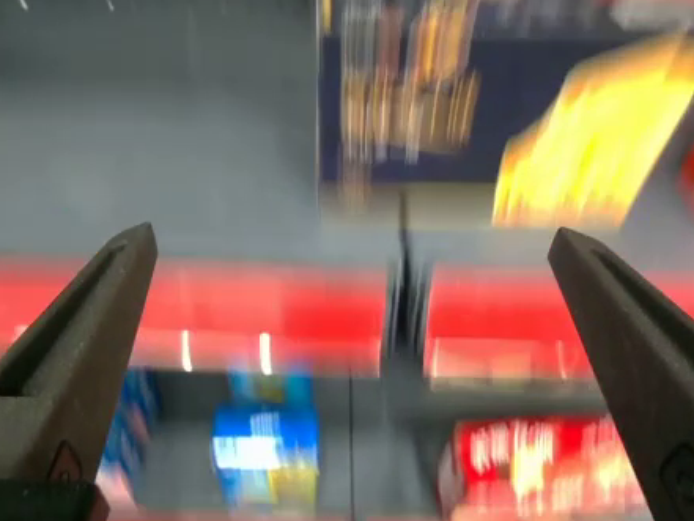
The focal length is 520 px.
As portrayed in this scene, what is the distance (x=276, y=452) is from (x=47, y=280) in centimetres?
28.8

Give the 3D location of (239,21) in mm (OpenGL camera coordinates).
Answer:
(-85, 189, -402)

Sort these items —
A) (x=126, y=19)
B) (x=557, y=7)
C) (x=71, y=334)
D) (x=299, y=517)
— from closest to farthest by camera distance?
(x=71, y=334), (x=557, y=7), (x=126, y=19), (x=299, y=517)

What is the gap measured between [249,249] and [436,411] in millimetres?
440

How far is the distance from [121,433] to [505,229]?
17.58 inches

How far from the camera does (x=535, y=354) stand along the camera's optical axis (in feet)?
0.830

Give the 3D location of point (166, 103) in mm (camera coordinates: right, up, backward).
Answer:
(-117, 101, -324)

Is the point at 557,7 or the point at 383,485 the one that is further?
the point at 383,485

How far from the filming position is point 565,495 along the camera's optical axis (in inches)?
19.23

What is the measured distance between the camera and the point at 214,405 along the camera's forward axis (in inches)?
23.57

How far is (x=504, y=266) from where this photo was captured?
0.810ft

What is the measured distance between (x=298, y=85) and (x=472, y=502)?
390 mm

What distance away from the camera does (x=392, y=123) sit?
0.233 m

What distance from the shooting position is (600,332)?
0.351 ft

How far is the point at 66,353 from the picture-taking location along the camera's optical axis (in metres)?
0.082

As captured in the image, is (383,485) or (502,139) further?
(383,485)

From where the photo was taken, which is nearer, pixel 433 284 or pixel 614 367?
pixel 614 367

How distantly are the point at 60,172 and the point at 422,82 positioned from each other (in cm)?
20.1

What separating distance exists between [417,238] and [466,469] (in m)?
0.308

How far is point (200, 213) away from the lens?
26.3 centimetres

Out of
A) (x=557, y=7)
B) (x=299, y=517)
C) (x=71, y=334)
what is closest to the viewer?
(x=71, y=334)

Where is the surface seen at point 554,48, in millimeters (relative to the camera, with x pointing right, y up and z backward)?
(82, 85, -209)

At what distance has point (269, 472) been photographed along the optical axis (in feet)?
1.567
